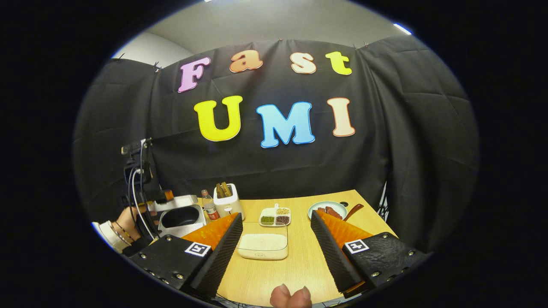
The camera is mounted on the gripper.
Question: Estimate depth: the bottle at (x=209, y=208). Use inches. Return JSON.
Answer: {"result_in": 22.4}

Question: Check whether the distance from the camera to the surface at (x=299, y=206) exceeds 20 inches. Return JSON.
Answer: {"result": true}

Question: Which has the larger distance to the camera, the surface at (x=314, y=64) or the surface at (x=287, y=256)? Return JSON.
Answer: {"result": "surface at (x=314, y=64)"}

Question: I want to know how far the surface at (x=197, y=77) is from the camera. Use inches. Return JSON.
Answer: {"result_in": 28.2}

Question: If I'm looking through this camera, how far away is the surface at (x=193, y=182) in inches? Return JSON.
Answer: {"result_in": 34.2}

